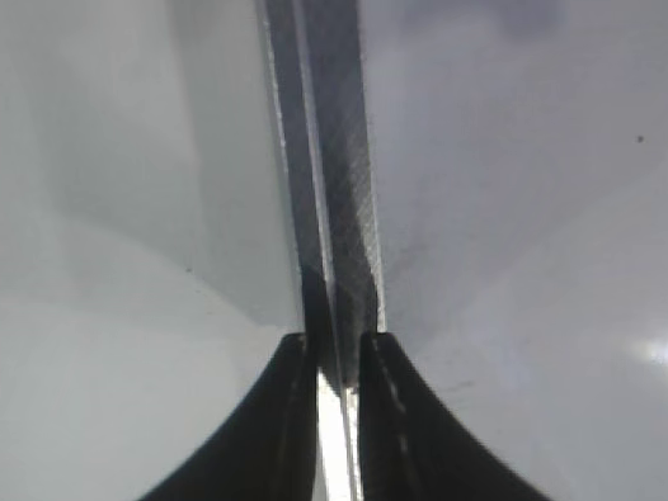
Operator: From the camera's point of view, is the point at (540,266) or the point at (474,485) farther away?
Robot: the point at (540,266)
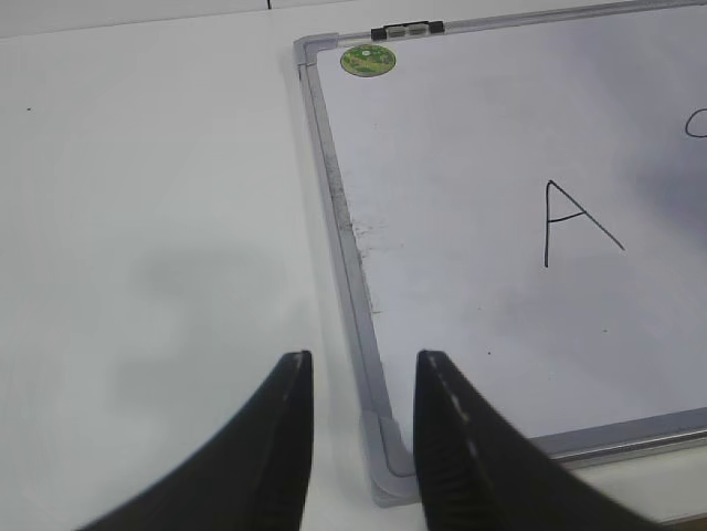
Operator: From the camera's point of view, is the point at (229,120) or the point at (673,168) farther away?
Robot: the point at (229,120)
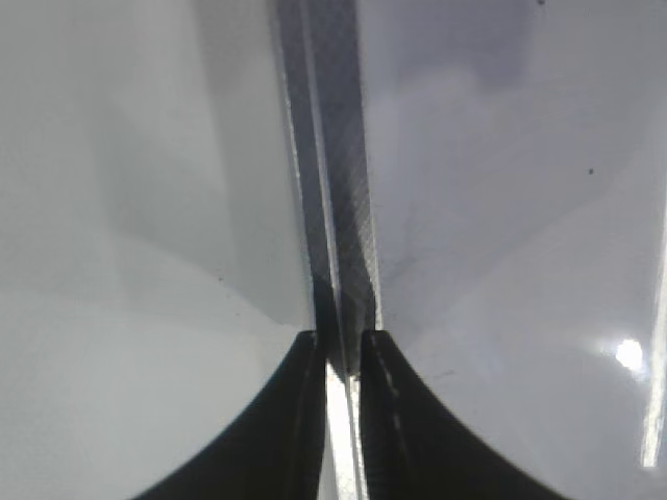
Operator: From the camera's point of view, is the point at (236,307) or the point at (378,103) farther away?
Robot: the point at (236,307)
